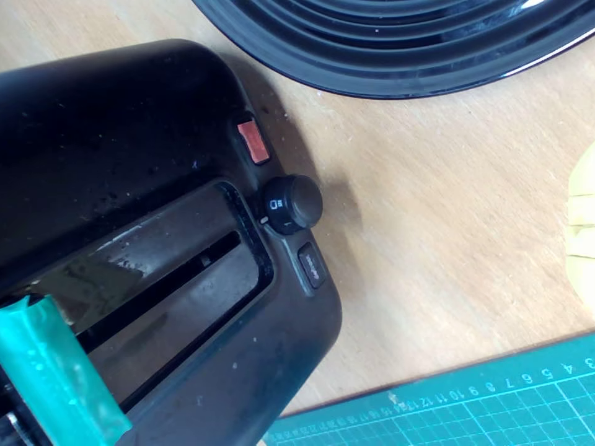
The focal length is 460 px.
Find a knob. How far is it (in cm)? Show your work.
Location: (292, 196)
Opposite edges: (266, 210), (321, 196)
Span in the image = sqrt((321 - 266)^2 + (210 - 196)^2) = 57 px
Real span ≈ 3.7 cm
Distance = focal length * real span / span in the image = 460 * 3.7 / 57 = 29.9 cm
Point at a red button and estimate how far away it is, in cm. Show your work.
Location: (248, 129)
Opposite edges: (245, 122), (263, 162)
Span in the image = sqrt((263 - 245)^2 + (162 - 122)^2) = 44 px
Real span ≈ 2.7 cm
Distance = focal length * real span / span in the image = 460 * 2.7 / 44 = 28.2 cm
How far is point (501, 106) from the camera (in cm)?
25.2
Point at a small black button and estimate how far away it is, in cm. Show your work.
Location: (312, 264)
Opposite edges: (303, 246), (322, 283)
Span in the image = sqrt((322 - 303)^2 + (283 - 246)^2) = 42 px
Real span ≈ 3.0 cm
Distance = focal length * real span / span in the image = 460 * 3.0 / 42 = 32.9 cm
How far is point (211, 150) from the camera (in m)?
0.261
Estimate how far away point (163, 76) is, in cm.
25.0
